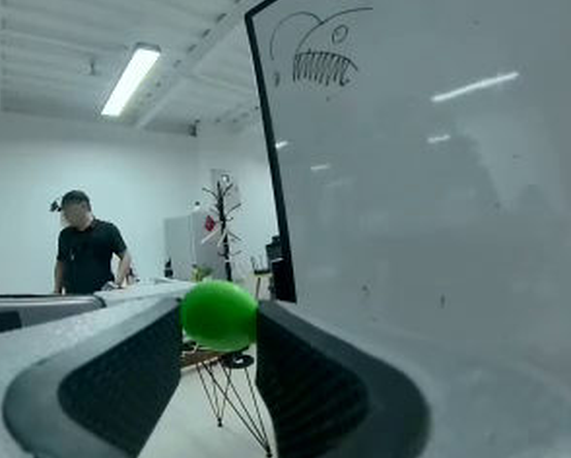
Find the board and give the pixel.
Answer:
(529, 142)

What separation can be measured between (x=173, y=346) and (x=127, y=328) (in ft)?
0.088

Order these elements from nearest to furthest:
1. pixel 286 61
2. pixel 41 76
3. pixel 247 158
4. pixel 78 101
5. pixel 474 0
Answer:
pixel 474 0, pixel 286 61, pixel 41 76, pixel 78 101, pixel 247 158

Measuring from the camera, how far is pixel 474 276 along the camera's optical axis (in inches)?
16.00

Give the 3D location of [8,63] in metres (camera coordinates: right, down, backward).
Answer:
(-2.476, -1.398, -1.614)

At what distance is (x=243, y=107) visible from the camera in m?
3.608

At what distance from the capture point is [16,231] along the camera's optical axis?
2202mm

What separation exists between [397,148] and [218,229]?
2772mm

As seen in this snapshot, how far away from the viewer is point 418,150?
0.432 m

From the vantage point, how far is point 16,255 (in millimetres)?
2195

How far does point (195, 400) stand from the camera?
2.022 meters

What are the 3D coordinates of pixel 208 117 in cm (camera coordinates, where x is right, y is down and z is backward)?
(-102.3, -151.0, -369.8)

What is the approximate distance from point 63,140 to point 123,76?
1461mm

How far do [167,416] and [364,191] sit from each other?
6.727ft

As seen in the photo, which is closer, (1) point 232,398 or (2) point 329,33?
(2) point 329,33

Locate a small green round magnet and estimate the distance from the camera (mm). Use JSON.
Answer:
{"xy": [218, 313], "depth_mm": 107}

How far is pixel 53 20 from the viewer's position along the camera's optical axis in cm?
137.1

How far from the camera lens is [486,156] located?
0.383 meters

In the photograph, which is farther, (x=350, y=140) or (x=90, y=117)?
(x=90, y=117)
